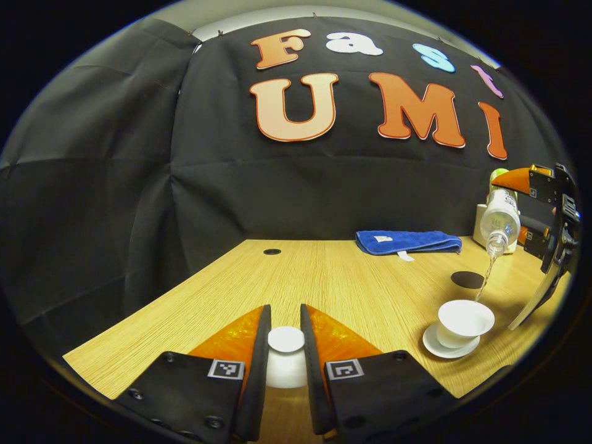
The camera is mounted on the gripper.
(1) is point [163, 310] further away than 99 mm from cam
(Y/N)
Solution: Y.
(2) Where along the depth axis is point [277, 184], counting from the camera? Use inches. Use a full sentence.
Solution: The camera is separated from point [277, 184] by 27.0 in.
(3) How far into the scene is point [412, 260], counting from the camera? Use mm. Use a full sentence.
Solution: From the lens, point [412, 260] is about 483 mm away.
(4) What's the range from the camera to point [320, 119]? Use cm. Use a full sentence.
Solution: The distance between the lens and point [320, 119] is 59.2 cm.
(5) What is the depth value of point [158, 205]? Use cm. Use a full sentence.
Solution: Point [158, 205] has a depth from the camera of 53.0 cm.
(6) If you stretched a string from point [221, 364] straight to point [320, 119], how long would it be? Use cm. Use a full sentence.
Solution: The direct distance between point [221, 364] and point [320, 119] works out to 71.9 cm.
